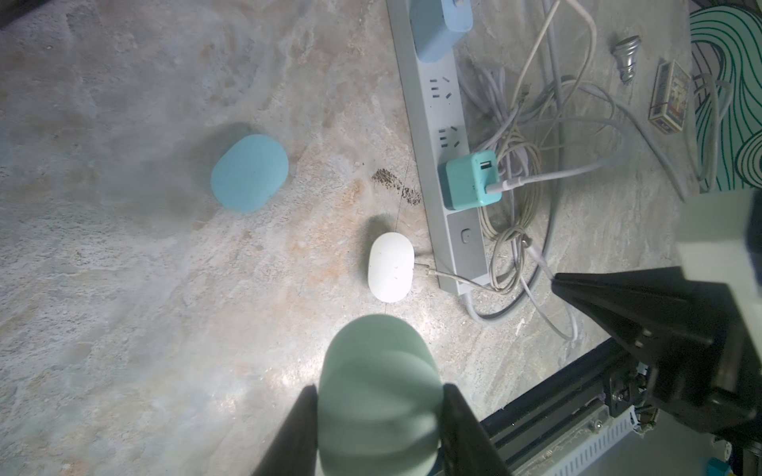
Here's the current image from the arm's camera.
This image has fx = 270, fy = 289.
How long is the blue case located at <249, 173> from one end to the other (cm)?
I'd guess 5.9 centimeters.

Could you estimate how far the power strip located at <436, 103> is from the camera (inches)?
I'd say 9.7 inches.

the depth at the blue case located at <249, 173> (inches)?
It's 7.8 inches away.

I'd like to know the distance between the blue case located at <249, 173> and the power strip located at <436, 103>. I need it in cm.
Estimated: 17.4 centimeters.

